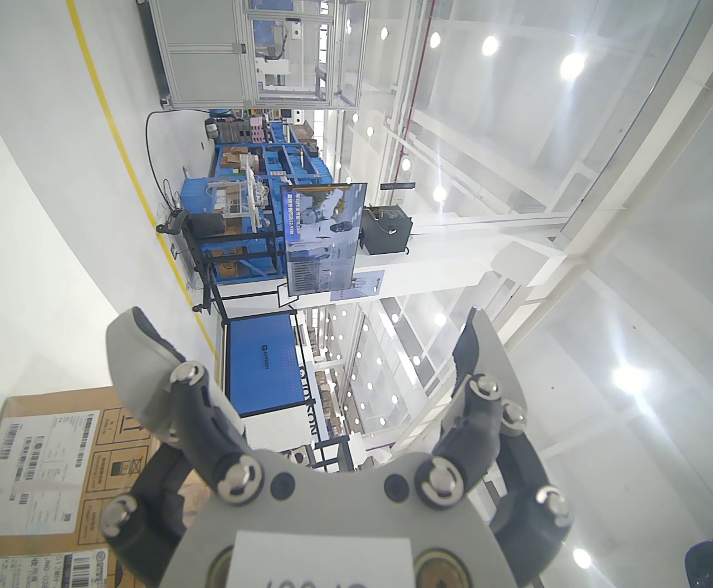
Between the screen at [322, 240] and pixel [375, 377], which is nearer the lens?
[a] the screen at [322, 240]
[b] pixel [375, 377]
a

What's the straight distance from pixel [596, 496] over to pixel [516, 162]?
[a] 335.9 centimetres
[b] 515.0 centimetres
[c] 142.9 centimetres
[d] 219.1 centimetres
b

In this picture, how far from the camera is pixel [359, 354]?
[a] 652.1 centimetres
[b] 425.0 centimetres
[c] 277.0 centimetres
a

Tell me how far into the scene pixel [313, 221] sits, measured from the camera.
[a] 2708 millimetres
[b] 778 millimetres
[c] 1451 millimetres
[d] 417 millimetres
a

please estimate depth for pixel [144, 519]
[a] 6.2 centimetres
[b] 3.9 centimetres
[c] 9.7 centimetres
a

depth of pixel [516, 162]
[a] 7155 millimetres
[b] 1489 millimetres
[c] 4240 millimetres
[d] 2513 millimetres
c

